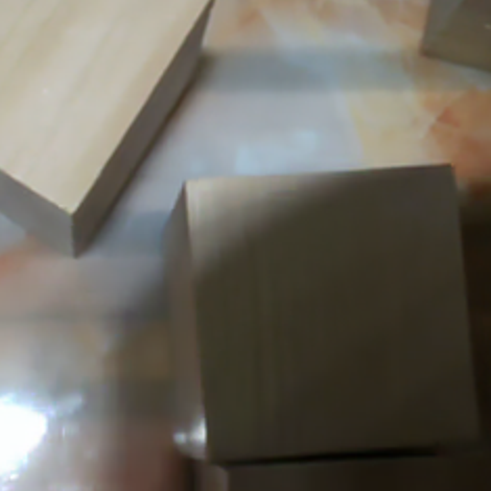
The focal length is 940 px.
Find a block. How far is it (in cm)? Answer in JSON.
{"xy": [320, 339], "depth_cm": 20.0}
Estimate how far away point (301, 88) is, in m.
0.264
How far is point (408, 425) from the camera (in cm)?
20.1
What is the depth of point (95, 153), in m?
0.198
